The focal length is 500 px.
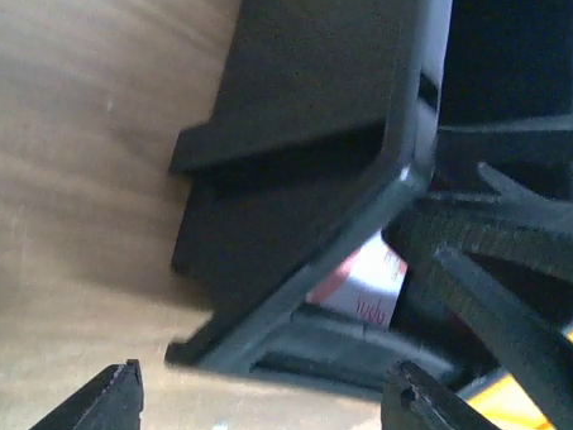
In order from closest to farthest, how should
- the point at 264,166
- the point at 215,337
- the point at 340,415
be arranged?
the point at 215,337, the point at 264,166, the point at 340,415

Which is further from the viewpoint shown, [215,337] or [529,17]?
[529,17]

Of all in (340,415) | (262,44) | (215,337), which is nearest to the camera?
(215,337)

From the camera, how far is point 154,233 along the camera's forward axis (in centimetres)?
13.6

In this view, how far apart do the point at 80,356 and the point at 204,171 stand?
0.057 meters

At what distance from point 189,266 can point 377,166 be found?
0.064m

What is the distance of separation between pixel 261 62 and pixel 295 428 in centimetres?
12.1

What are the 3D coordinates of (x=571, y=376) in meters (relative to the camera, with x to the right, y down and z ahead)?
(0.066, 0.038, 0.118)

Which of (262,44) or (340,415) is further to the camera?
(340,415)

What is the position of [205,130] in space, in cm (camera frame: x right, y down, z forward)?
(-2.3, -2.3, 13.7)

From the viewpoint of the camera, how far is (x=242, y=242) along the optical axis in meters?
0.118

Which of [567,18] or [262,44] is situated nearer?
[262,44]

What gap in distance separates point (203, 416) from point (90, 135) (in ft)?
0.280

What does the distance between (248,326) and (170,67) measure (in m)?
0.084

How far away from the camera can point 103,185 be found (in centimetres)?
12.6

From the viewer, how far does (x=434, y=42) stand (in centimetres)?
9.7

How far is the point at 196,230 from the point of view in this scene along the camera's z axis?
13.6 centimetres

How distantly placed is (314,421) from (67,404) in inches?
4.82

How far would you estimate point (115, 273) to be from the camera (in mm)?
126

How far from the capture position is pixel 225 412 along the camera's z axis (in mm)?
149

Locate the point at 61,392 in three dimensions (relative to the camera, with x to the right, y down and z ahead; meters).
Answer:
(-0.053, 0.042, 0.113)

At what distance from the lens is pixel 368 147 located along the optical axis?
0.327ft

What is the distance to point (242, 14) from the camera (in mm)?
166
